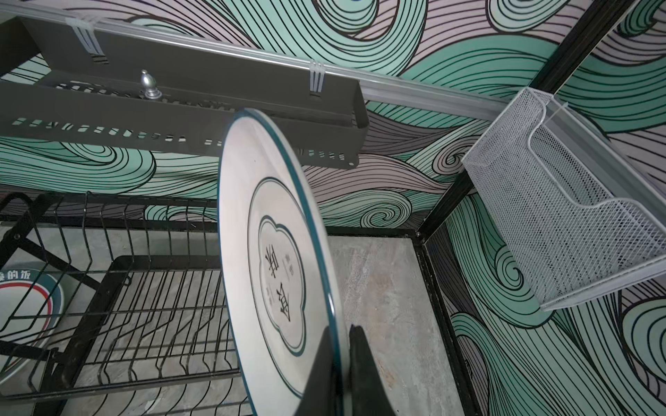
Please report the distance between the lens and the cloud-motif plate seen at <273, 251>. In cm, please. About 16.2 centimetres from the camera.
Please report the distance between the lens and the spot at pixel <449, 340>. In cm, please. About 56.3 centimetres from the camera.
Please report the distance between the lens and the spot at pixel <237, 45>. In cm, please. About 32.2 centimetres from the camera.
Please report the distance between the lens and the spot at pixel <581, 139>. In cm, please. About 31.6 centimetres from the camera.
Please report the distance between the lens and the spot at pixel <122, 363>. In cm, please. About 39.1 centimetres from the camera.
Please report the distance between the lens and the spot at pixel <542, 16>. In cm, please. About 34.1 centimetres from the camera.
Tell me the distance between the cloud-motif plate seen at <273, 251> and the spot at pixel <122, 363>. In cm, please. Best guess: 44.8 centimetres.
